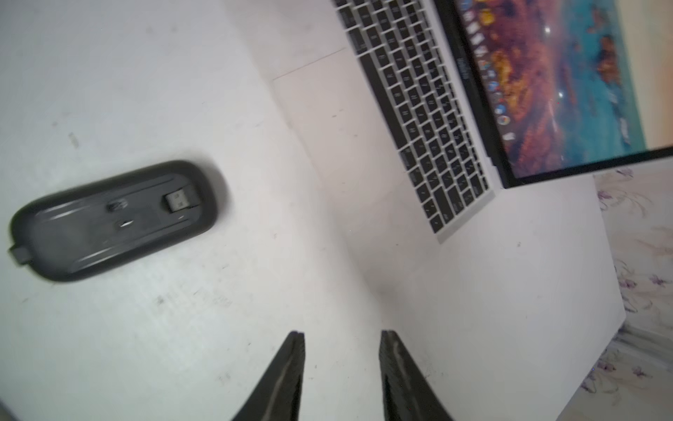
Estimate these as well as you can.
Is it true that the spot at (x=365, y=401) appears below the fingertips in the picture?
Yes.
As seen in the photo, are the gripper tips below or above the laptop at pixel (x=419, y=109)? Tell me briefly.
The gripper tips appear below the laptop at pixel (x=419, y=109) in the photo.
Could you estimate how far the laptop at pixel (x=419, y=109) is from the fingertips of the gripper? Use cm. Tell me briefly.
It's 24 centimetres.
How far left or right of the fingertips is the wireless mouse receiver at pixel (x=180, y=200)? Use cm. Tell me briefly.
Just about 12 centimetres left.
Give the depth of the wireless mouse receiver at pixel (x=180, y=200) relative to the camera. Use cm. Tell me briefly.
Maybe 17 centimetres.
